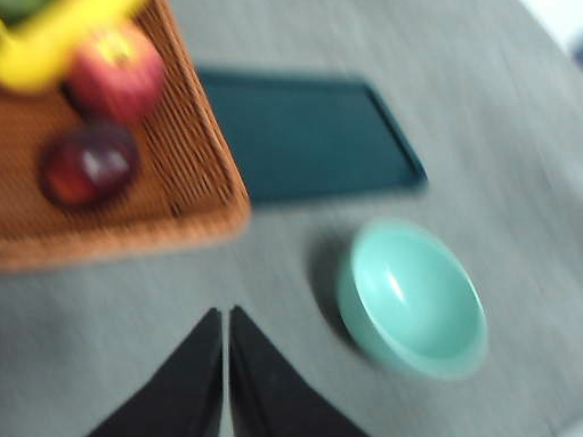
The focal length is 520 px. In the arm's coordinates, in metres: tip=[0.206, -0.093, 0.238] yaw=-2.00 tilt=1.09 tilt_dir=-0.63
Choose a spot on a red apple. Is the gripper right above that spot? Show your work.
Red apple: at (118, 72)
Spot straight below the gripper: below the picture
Gap right in the picture ≈ -0.033 m
Gap up in the picture ≈ 0.247 m
Picture right, in the arm's axes = (cos(yaw), sin(yaw)) = (cos(-2.00), sin(-2.00)) = (-0.416, -0.909)
Picture up, in the arm's axes = (-sin(yaw), cos(yaw)) = (0.909, -0.416)
Move = gap right * picture right + gap up * picture up = -0.033 * (-0.416, -0.909) + 0.247 * (0.909, -0.416) = (0.238, -0.073) m
Goal = tip + move = (0.206, -0.093) + (0.238, -0.073) = (0.444, -0.166) m
Length of the move = sqrt(0.238^2 + (-0.073)^2) = 0.249 m
Lined up (within 0.02 m)? 0.249 >= 0.02, so no
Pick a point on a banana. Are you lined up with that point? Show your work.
Banana: at (24, 59)
Spot straight below the gripper: below the picture
Gap right in the picture ≈ -0.095 m
Gap up in the picture ≈ 0.243 m
Picture right, in the arm's axes = (cos(yaw), sin(yaw)) = (cos(-2.00), sin(-2.00)) = (-0.416, -0.909)
Picture up, in the arm's axes = (-sin(yaw), cos(yaw)) = (0.909, -0.416)
Move = gap right * picture right + gap up * picture up = -0.095 * (-0.416, -0.909) + 0.243 * (0.909, -0.416) = (0.260, -0.015) m
Goal = tip + move = (0.206, -0.093) + (0.260, -0.015) = (0.466, -0.108) m
Length of the move = sqrt(0.260^2 + (-0.015)^2) = 0.260 m
Lined up (within 0.02 m)? 0.260 >= 0.02, so no
